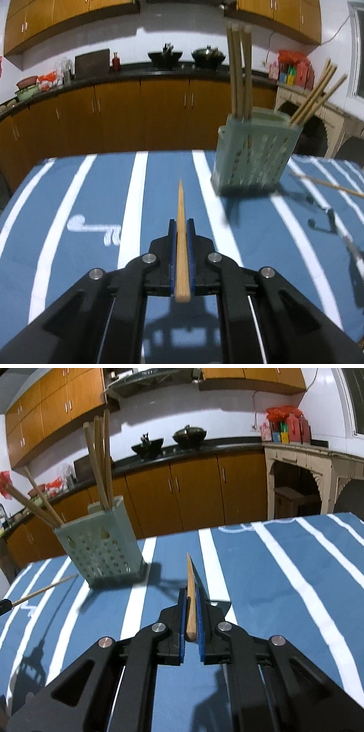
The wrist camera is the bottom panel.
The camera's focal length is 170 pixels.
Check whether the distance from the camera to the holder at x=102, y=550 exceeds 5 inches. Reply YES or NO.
YES
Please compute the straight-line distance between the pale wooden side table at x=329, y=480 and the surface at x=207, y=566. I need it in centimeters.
It comes to 71 centimeters.
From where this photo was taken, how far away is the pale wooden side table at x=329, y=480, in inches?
Roughly 20 inches.
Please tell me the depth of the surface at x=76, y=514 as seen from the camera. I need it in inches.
I'd estimate 57 inches.
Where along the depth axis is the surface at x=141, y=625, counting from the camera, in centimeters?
It's roughly 23 centimeters from the lens.
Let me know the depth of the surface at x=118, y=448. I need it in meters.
I'd estimate 1.60 meters.
